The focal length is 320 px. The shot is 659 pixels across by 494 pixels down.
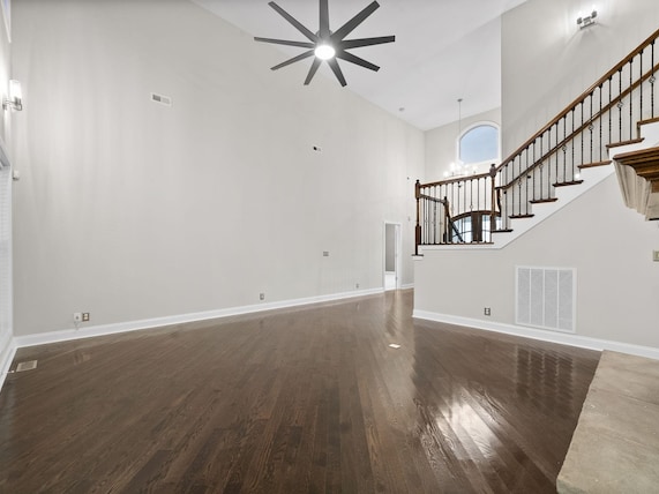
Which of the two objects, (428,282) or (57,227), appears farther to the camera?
(428,282)

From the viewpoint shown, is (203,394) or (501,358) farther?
(501,358)

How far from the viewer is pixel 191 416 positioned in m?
2.32

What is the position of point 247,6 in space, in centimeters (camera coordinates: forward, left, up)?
(555, 143, 421)

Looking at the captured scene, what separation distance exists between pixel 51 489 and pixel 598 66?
7.43 metres

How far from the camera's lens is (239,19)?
5.84 meters

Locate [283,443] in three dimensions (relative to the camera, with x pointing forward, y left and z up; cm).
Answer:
(198, 29, -123)

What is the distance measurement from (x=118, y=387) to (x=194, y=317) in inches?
100

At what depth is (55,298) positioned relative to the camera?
4193 millimetres

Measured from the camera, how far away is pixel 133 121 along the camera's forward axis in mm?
4835

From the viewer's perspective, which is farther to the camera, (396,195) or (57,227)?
(396,195)

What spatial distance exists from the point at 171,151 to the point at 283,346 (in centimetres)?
364

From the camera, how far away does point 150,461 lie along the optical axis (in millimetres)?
1828

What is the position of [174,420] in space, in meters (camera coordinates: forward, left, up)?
(2.26, 1.10, -1.23)

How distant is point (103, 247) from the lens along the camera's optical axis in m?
4.54

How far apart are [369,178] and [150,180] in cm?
562

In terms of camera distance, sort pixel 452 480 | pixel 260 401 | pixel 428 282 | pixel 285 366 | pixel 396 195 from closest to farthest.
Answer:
pixel 452 480, pixel 260 401, pixel 285 366, pixel 428 282, pixel 396 195

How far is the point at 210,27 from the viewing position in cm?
566

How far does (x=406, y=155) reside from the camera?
10287 mm

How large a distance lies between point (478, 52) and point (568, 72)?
2.55 m

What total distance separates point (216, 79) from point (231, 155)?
4.47ft

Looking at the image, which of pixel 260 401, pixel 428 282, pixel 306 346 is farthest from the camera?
pixel 428 282

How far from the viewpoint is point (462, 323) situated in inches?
197
